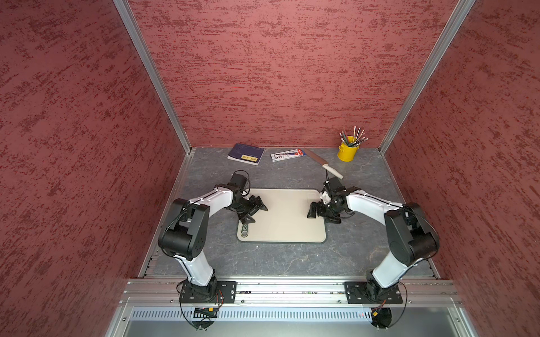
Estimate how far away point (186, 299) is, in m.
0.74
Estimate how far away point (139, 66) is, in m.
0.83
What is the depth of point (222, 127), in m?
1.16
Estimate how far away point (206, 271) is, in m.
0.63
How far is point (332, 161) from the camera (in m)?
1.18
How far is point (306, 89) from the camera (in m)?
0.97
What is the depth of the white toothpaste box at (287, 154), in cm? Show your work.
True size ≈ 20.5 cm
Opposite edges: (270, 158), (304, 151)
Apparent size = √((304 - 270)² + (158 - 151)²) = 35 px
Focal length ≈ 200 px
Depth = focal length × true size / apparent size = 200 × 20.5 / 35 = 117.1 cm
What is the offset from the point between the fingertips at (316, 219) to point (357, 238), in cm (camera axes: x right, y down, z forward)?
17.2, 7.6, -3.2
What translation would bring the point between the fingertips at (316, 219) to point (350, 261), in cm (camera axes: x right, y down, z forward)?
11.9, 14.5, -9.2
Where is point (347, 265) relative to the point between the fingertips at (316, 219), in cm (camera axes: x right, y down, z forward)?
10.5, 15.8, -10.2
